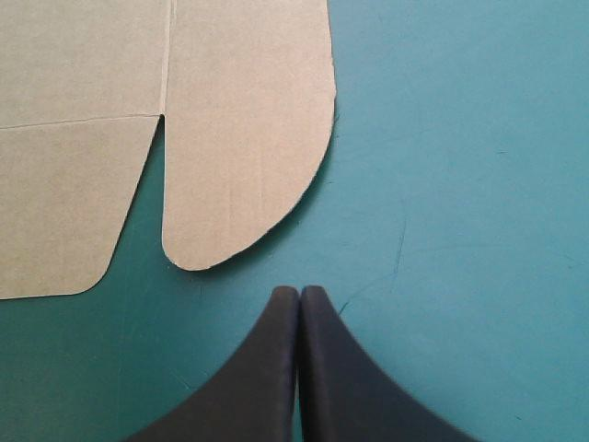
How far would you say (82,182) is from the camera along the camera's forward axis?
9.07 inches

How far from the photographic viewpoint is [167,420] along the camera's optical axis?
0.207 ft

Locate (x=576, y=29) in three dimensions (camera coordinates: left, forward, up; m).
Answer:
(-0.134, 0.217, 0.081)

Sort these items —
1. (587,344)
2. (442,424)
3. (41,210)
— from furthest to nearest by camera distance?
(41,210) → (587,344) → (442,424)

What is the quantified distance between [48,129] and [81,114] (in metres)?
0.019

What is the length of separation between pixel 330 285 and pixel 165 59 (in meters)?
0.152

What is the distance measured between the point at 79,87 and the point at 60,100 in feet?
0.041

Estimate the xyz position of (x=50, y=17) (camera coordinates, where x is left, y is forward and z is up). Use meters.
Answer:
(0.143, 0.270, 0.107)

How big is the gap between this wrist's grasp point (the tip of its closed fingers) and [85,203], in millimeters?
149

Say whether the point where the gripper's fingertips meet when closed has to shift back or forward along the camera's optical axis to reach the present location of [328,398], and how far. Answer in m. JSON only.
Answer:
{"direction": "back", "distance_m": 0.052}

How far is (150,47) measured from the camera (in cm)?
25.2

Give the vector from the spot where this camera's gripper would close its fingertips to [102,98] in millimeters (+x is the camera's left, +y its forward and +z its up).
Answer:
(104, 124, 87)

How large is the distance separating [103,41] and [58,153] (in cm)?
6.9

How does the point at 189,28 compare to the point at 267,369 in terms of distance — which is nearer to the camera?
the point at 267,369

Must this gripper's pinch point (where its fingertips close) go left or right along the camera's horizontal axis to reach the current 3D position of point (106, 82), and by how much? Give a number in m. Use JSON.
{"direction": "left", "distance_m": 0.103}

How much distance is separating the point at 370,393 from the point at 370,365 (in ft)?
0.034

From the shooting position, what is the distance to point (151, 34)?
25.5 cm

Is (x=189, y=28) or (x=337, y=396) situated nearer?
(x=337, y=396)

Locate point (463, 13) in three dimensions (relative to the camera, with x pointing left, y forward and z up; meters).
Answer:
(-0.085, 0.230, 0.094)

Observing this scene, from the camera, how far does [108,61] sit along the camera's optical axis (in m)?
0.254

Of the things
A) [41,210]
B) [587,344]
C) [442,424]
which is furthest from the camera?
[41,210]

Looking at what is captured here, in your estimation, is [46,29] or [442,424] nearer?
[442,424]

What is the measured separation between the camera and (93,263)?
0.690ft

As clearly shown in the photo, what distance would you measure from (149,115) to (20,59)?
91 millimetres

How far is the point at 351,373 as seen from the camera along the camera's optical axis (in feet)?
0.258

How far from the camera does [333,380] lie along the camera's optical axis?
76 mm

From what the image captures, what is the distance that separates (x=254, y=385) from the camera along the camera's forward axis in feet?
0.243
